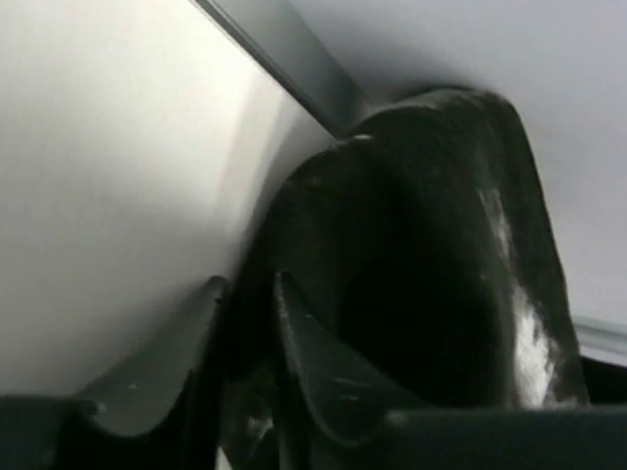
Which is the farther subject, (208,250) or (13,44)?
(208,250)

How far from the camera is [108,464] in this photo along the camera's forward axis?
0.043 m

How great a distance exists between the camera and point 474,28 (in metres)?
0.174

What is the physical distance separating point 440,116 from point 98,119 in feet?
0.297

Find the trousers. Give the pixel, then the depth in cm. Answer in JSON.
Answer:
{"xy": [436, 270], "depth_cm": 15.6}

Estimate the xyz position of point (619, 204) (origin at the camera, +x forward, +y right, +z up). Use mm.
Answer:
(292, 133, 14)

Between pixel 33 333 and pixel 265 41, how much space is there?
88 millimetres

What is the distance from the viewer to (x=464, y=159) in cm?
16.0

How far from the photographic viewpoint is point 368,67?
0.661ft

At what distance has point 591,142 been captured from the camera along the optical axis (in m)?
0.231

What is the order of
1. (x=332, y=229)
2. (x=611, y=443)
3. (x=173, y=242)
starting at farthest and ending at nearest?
(x=332, y=229)
(x=173, y=242)
(x=611, y=443)

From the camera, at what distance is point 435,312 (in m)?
0.159

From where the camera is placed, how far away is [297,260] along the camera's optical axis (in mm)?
150

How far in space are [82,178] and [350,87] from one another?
4.58 inches

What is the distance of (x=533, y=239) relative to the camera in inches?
7.24

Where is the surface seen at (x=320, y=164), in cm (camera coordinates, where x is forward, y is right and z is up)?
(15.9, 0.2, 1.8)

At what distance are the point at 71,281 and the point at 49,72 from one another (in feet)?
0.116

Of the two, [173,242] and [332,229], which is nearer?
[173,242]
